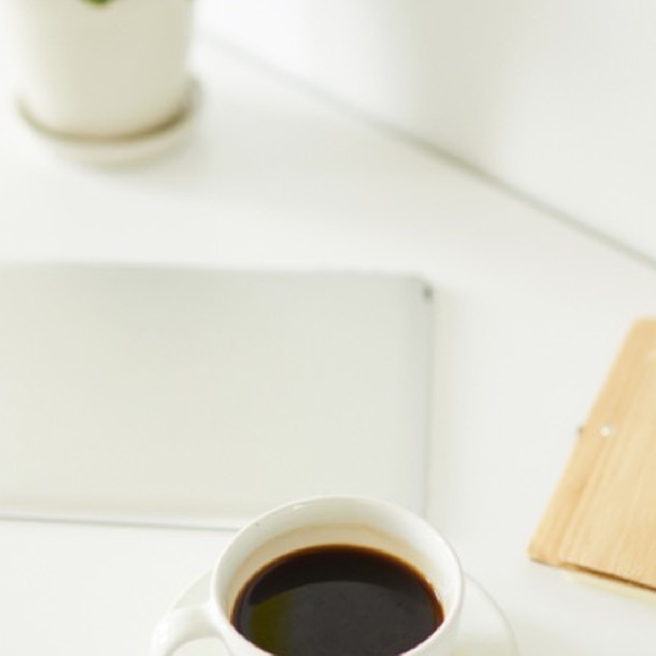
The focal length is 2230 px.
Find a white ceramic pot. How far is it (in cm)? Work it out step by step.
Position in the image: (99, 61)
Edge pixels: (9, 38), (192, 82)
Apparent size = √((192 - 9)² + (82 - 38)²) = 188 px
Actual size ≈ 9.8 cm
Depth = focal length · actual size / apparent size = 2230 · 9.8 / 188 = 116.2 cm
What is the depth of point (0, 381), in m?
1.06
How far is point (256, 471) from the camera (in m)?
1.01
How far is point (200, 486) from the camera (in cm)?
99.8
